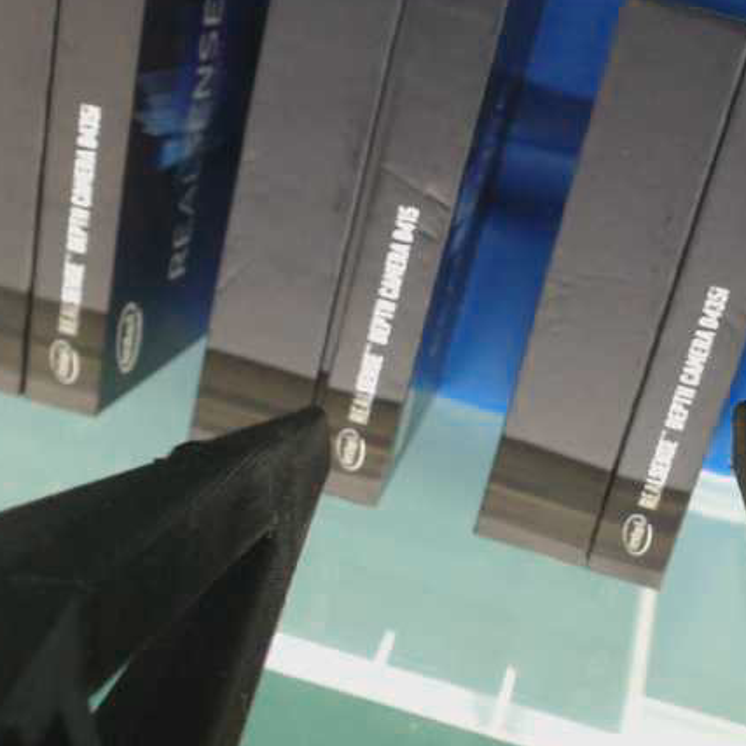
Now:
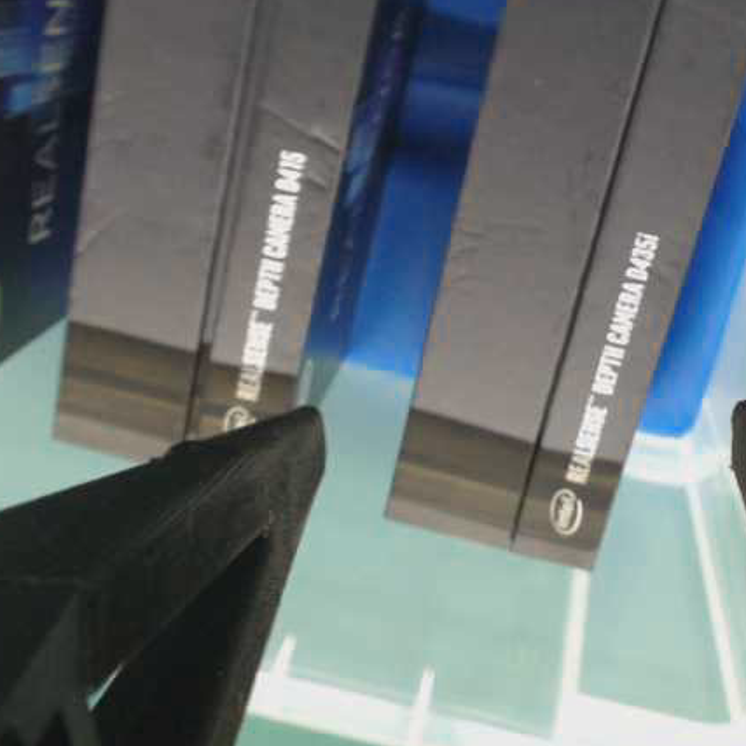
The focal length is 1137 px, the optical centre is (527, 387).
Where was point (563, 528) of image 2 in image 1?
[634, 549]
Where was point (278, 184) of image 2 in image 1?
[395, 234]
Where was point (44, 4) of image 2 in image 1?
[195, 71]
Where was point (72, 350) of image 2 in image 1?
[207, 374]
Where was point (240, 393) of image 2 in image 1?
[352, 417]
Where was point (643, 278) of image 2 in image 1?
[714, 327]
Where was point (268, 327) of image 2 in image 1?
[379, 359]
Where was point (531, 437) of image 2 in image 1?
[609, 466]
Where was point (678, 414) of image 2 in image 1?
hidden
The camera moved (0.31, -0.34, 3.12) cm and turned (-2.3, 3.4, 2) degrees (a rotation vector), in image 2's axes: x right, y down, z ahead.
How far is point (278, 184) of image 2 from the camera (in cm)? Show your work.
Same point in image 1: (395, 234)
Lens distortion: small
Without the rotation = (395, 234) rotated by (2.3, -3.4, -2) degrees = (319, 192)
Parallax in x = 319 - 278 = 41 px
Pixels from centre = 319 - 527 = -208 px
Depth = (focal length * move right - pixels from centre * move ahead) / parallax = (1137 * 0.31 - (-208) * 3.12) / 41 = (352.47 - (-648.96)) / 41 = 1001.43 / 41 = 24.4 cm
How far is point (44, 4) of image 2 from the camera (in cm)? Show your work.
Same point in image 1: (195, 71)
Lens distortion: small
Without the rotation = (195, 71) rotated by (2.3, -3.4, -2) degrees = (104, 28)
Parallax in x = 104 - 44 = 60 px
Pixels from centre = 104 - 527 = -423 px
Depth = (focal length * move right - pixels from centre * move ahead) / parallax = (1137 * 0.31 - (-423) * 3.12) / 60 = (352.47 - (-1319.76)) / 60 = 1672.23 / 60 = 27.9 cm
